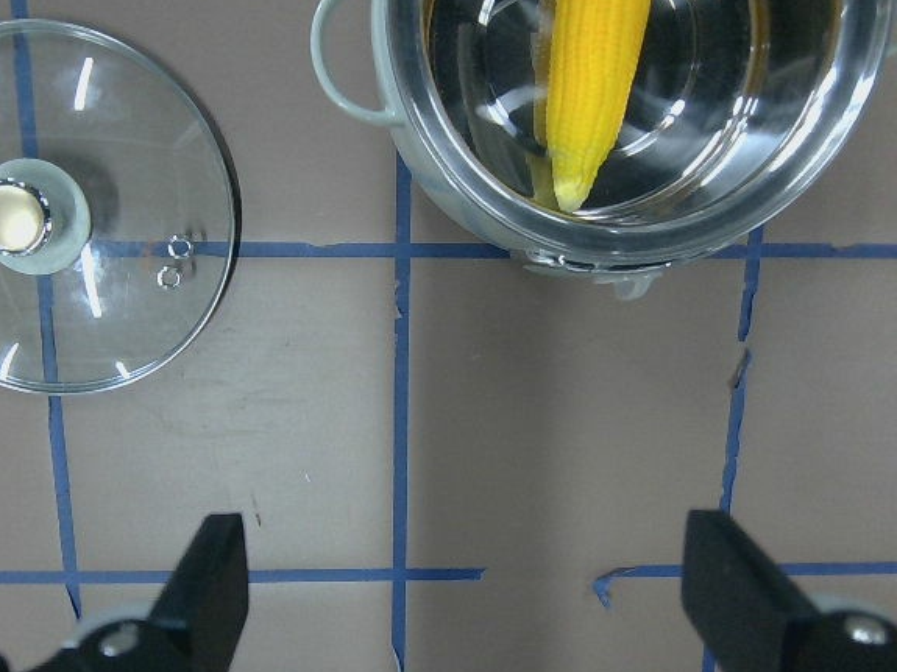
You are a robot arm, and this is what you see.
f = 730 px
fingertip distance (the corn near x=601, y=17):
31.0 centimetres
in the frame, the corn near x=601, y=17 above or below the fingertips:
above
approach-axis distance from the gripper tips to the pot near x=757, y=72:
27.9 centimetres
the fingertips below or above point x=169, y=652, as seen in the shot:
above
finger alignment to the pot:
right 17.3 centimetres; up 14.0 centimetres
